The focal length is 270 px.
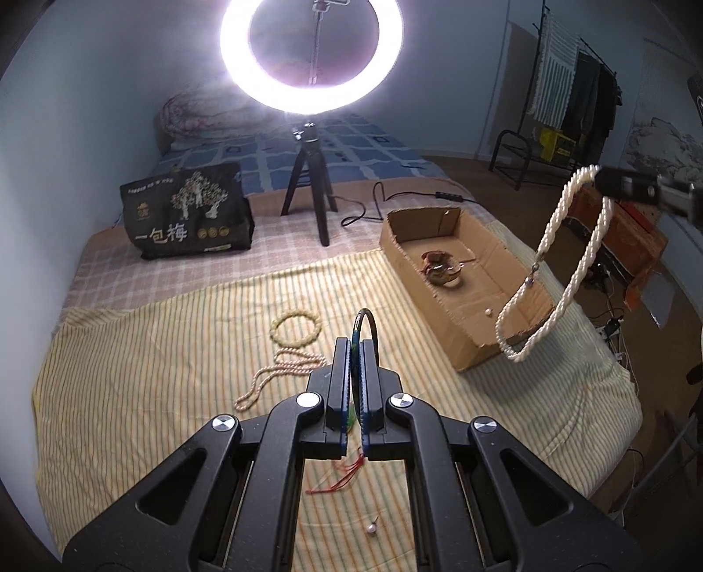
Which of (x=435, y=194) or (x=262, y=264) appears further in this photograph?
(x=435, y=194)

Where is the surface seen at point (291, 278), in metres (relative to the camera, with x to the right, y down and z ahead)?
(-0.087, 0.002, 0.390)

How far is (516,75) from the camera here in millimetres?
1450

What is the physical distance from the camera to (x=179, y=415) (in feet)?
0.749

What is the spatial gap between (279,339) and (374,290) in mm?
152

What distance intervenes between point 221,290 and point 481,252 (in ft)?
1.394

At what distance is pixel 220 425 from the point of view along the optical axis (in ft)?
0.208

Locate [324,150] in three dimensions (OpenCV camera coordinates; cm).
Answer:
(-9.5, -43.8, 86.1)

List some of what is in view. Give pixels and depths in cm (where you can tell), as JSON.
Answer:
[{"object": "striped sheet", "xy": [132, 387], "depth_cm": 23.3}, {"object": "stray pearl", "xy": [371, 531]}, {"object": "cardboard box", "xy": [475, 348], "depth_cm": 25.8}]

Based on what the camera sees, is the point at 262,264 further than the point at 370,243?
No

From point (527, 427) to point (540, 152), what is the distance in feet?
7.159

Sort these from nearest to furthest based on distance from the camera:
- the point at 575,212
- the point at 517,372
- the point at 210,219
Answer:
the point at 517,372, the point at 210,219, the point at 575,212

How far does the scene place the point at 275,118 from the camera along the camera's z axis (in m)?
0.963

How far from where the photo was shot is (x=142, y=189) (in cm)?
33.2

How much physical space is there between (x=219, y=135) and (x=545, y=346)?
1.233m

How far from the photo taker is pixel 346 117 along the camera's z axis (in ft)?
4.281

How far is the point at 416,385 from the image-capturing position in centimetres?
28.6

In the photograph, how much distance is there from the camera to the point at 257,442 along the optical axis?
0.063m
